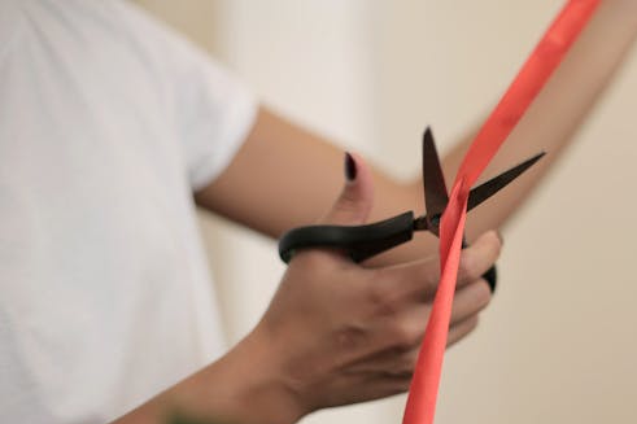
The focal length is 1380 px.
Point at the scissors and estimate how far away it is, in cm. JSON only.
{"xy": [402, 222], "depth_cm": 86.7}
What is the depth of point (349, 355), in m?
0.94
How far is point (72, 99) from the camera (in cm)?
113.9
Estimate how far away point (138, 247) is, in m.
1.11
